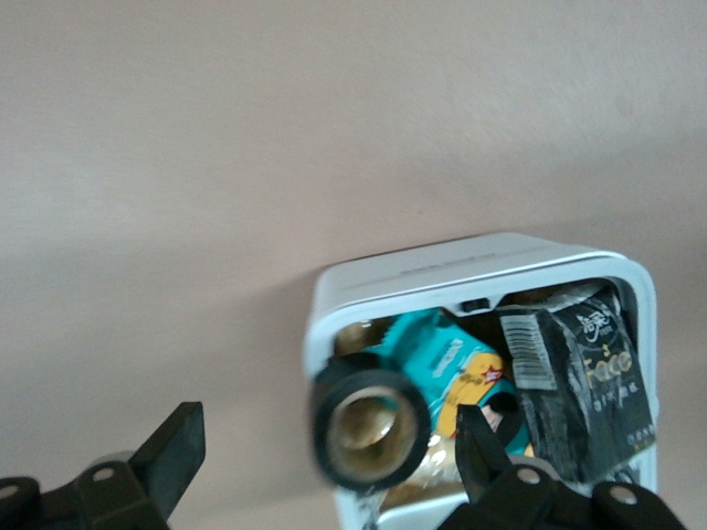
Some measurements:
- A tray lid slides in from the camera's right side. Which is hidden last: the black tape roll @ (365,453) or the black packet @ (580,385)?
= the black tape roll
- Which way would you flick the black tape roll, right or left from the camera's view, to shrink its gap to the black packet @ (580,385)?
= right
